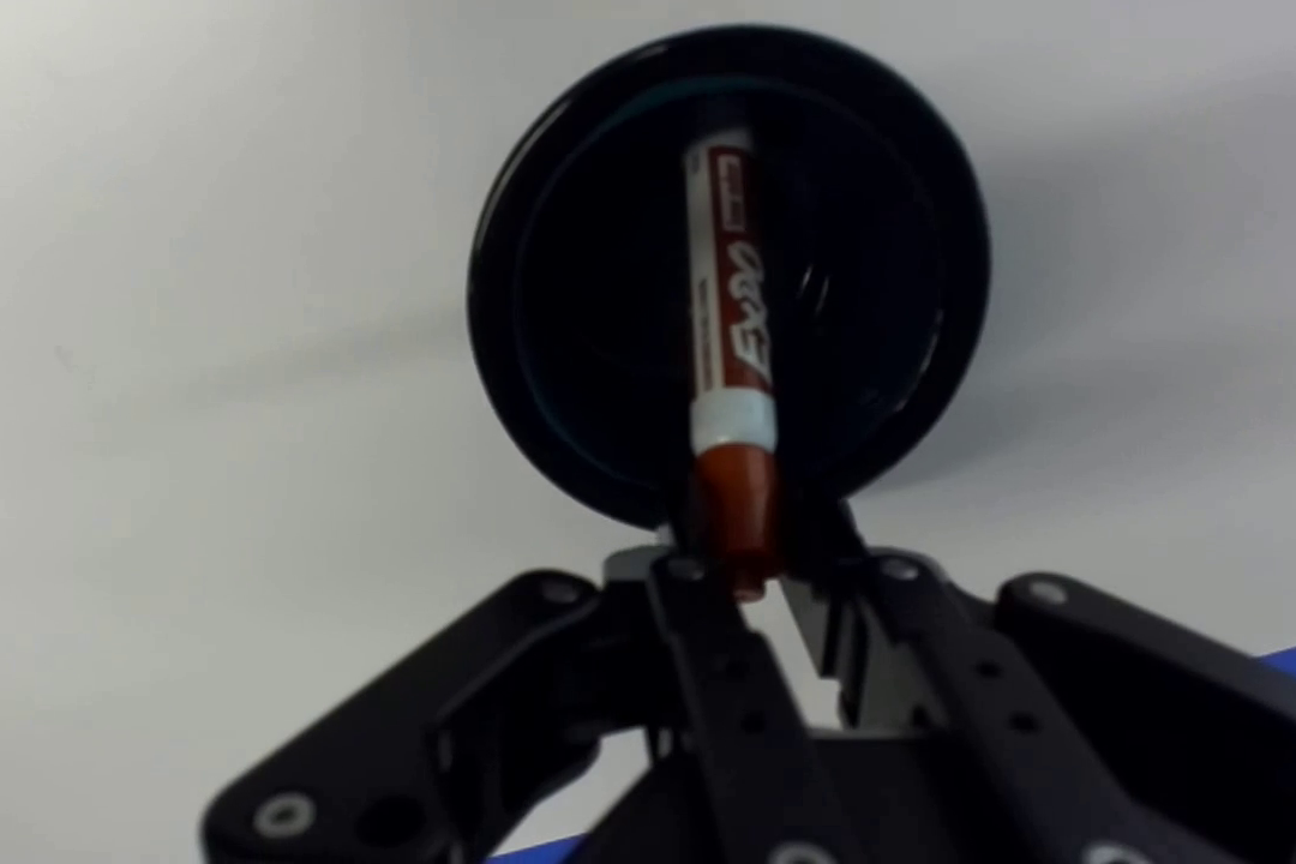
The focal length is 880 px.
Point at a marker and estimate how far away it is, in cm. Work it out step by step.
Pixel: (730, 409)
Endpoints: (693, 367), (769, 361)
Size in pixels = √((769 − 693)² + (367 − 361)²) = 76 px
Physical size ≈ 1.5 cm
Depth = focal length × physical size / size in pixels = 880 × 1.5 / 76 = 17.4 cm
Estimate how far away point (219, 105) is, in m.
0.24
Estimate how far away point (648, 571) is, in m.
0.14
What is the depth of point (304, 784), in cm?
8.6
